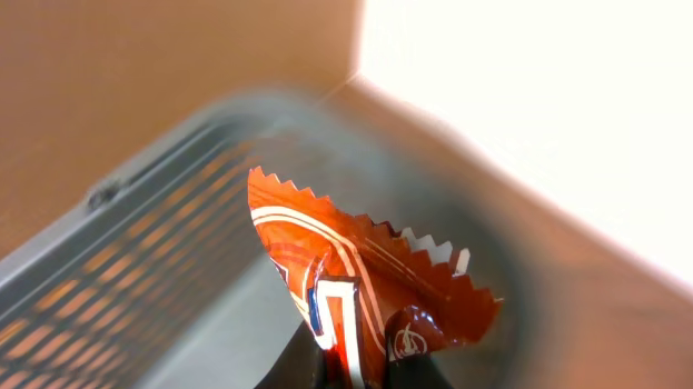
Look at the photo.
In the real scene, the point at (x=340, y=27) and the point at (x=340, y=237) are separated by 60.0 cm, point to point.
distance from the point at (x=88, y=265) to the point at (x=266, y=231) is roughly 28.6 cm
From the lens, the point at (x=340, y=237) is about 8.1 cm away.
